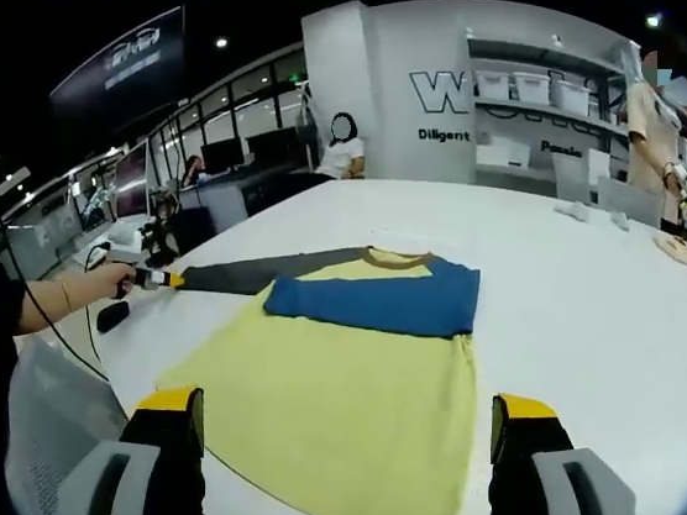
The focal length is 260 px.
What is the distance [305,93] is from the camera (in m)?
2.354

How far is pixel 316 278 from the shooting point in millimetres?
447

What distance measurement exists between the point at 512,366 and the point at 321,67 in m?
2.947

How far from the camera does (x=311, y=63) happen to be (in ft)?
7.336

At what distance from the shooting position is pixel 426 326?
307 millimetres

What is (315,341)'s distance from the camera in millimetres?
313

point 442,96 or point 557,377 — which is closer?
point 557,377

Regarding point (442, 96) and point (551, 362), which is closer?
point (551, 362)

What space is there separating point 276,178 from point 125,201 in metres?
1.867

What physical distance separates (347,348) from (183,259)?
1.881 ft

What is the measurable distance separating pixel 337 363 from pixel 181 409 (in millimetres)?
220

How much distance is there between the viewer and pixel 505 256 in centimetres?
44.5

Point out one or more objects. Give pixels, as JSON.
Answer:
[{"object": "white table", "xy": [576, 300]}]

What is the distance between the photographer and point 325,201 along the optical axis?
91.6cm

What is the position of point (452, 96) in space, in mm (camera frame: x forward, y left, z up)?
(2066, -1069, 1610)

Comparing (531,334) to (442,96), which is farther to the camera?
(442,96)

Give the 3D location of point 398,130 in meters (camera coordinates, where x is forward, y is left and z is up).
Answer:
(2.482, -0.574, 1.350)

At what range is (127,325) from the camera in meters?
0.380
